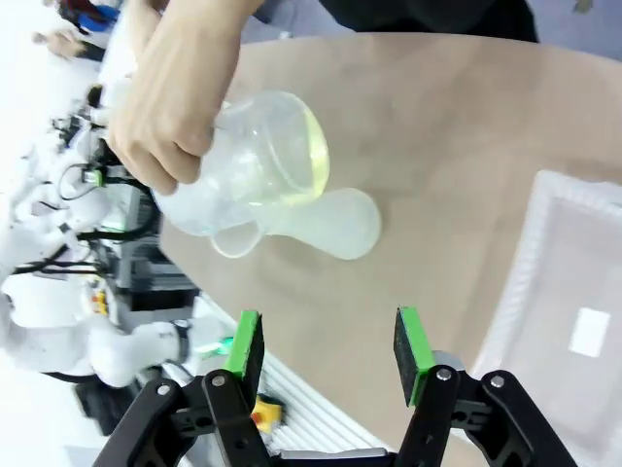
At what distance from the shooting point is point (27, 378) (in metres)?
2.192

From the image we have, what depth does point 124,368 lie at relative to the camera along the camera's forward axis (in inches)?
28.19

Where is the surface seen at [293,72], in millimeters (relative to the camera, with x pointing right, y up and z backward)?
(-39, 323, -631)

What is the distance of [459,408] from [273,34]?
8.152 ft

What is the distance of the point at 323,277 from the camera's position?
0.560m

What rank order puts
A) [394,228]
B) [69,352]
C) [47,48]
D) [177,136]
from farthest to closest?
[47,48], [69,352], [394,228], [177,136]

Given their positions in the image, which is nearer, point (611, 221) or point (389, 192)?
point (611, 221)

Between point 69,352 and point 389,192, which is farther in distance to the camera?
point 69,352

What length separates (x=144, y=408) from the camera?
0.083 m

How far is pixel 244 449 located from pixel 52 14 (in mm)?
5015

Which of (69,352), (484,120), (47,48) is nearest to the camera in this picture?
(484,120)

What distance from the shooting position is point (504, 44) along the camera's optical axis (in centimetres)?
36.7

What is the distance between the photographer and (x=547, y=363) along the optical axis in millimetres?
324

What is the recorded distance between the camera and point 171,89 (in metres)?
0.191

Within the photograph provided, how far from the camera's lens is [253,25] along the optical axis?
2.278 metres

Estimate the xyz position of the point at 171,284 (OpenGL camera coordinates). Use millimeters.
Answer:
(-929, -299, -2151)

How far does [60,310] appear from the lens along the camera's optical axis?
2913 millimetres

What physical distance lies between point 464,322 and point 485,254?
8.9 cm

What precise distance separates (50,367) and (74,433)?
2399 mm

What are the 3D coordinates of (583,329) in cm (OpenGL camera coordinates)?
(30.0, -10.1, -30.0)

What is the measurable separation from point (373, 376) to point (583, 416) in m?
0.304

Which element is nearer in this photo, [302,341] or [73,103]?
[302,341]

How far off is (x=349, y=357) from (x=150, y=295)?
84.40 inches
